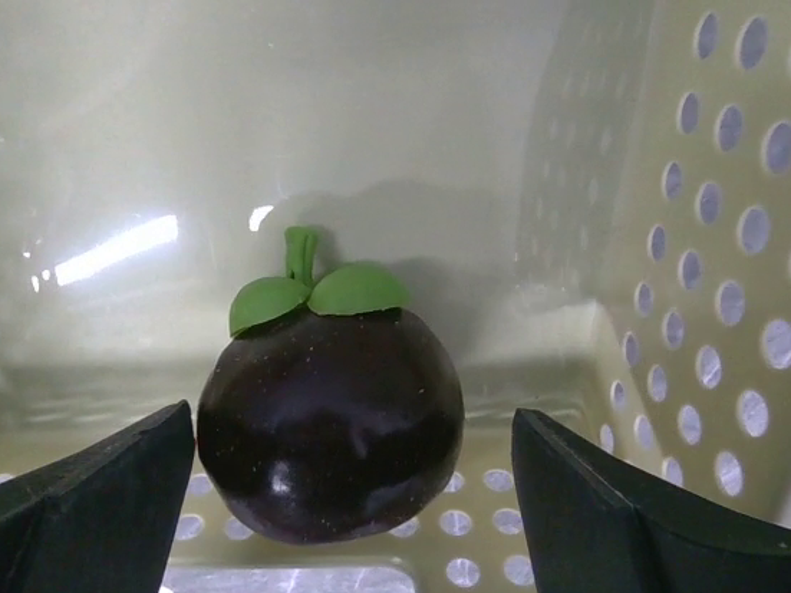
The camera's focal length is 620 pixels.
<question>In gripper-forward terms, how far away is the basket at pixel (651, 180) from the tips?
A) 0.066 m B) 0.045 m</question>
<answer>B)</answer>
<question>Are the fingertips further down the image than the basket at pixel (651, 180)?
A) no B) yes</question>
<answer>B)</answer>
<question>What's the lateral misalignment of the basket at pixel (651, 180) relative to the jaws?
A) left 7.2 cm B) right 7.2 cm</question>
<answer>B)</answer>
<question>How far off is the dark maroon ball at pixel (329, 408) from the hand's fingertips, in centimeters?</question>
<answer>2.1 cm.</answer>
